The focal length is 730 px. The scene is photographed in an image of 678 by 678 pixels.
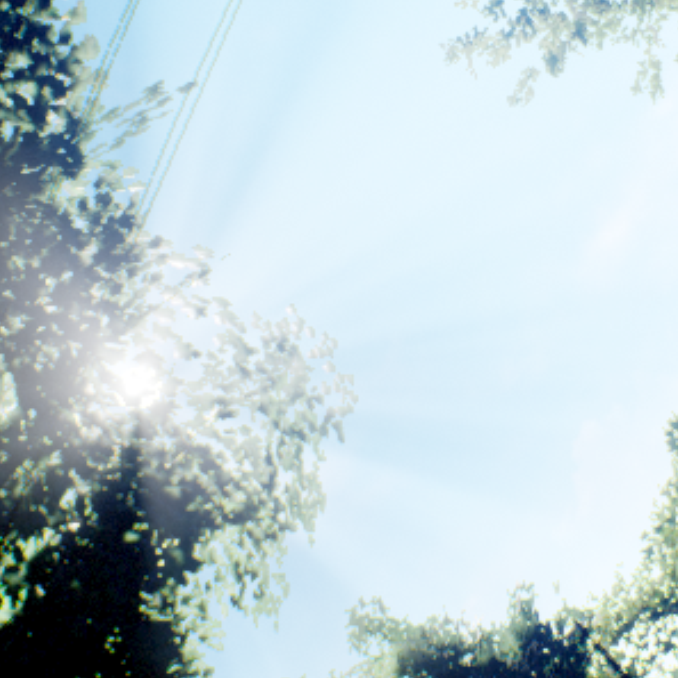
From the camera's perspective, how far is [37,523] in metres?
10.7

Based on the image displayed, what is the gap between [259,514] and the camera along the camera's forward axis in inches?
744

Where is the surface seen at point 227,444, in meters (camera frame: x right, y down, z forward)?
(-1.51, 1.41, 12.22)

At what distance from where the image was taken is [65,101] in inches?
468

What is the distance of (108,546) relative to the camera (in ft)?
40.4

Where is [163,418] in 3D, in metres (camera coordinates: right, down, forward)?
(-2.43, 1.00, 12.16)

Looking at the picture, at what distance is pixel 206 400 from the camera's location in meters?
12.7

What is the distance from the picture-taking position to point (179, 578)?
40.3 ft

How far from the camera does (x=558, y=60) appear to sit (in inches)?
792

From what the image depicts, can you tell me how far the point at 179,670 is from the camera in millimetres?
17722

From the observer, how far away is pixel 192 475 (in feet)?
38.1

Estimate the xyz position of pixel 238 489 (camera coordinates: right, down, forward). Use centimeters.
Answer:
(-191, 301, 1780)
